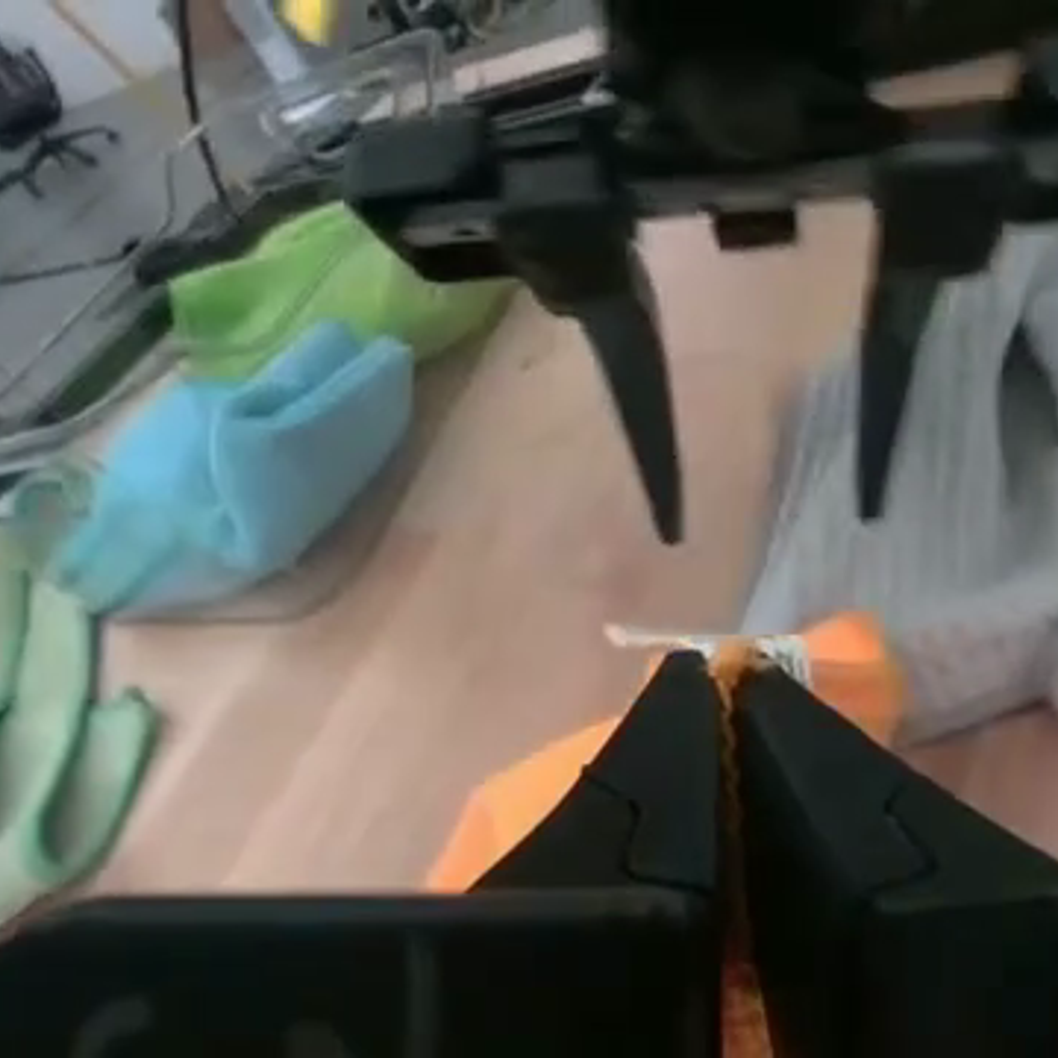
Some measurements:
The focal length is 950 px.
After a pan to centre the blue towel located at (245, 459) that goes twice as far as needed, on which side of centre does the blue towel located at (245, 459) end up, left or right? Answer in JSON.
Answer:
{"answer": "right"}
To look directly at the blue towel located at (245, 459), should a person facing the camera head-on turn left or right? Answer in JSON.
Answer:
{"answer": "right"}
